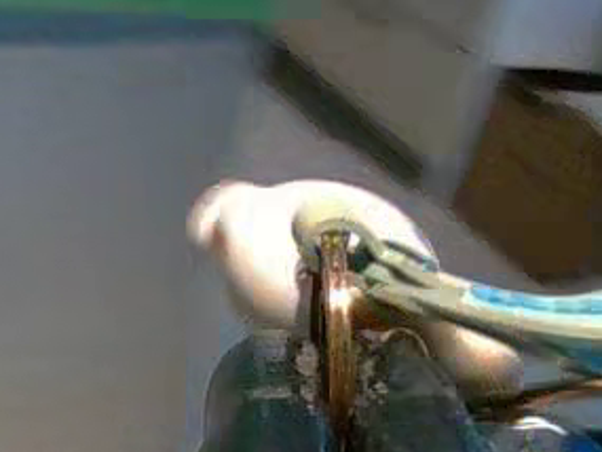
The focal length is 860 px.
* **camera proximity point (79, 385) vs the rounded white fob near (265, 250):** The rounded white fob near (265, 250)
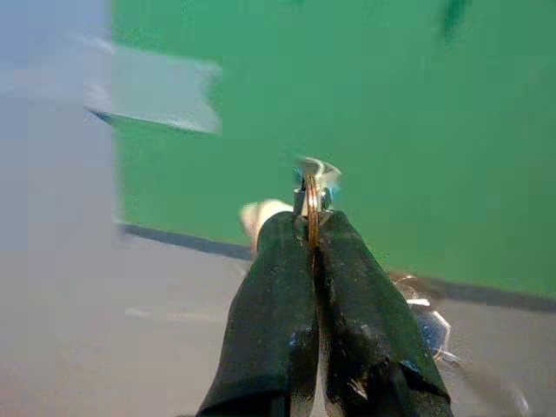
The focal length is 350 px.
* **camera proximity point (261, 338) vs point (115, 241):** Point (261, 338)
